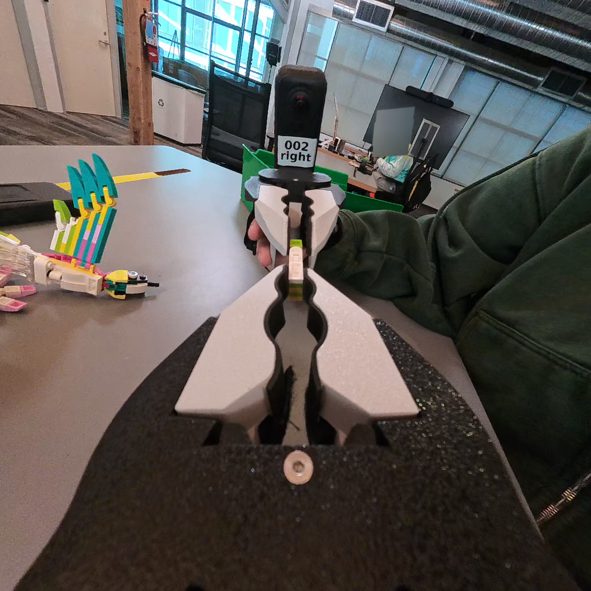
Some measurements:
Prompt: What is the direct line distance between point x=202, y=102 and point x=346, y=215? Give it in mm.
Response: approximately 4779 millimetres

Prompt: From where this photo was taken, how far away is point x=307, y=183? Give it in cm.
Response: approximately 23.2 centimetres

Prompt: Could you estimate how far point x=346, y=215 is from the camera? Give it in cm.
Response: approximately 34.2 centimetres

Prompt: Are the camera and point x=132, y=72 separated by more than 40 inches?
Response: yes

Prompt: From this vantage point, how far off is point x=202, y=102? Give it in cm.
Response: approximately 384.3 centimetres

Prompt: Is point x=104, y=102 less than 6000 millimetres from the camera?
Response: yes

